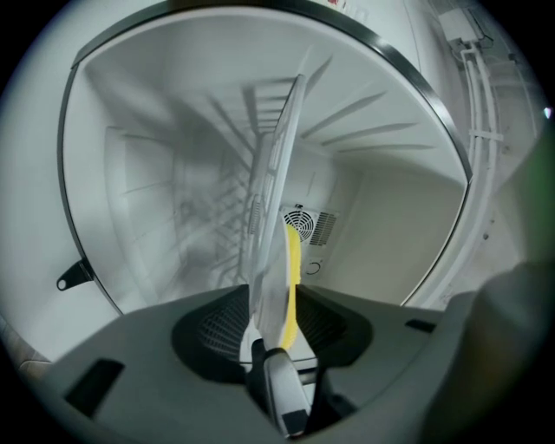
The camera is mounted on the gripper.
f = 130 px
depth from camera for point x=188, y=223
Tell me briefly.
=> 25.7 cm or so.
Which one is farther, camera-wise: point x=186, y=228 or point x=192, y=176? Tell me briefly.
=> Point x=186, y=228, by depth.
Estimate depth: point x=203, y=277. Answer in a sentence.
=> Point x=203, y=277 sits about 29.4 cm away.
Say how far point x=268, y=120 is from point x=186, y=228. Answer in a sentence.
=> That's roughly 26.6 cm.
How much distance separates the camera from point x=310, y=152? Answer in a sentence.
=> The depth is 23.4 cm.
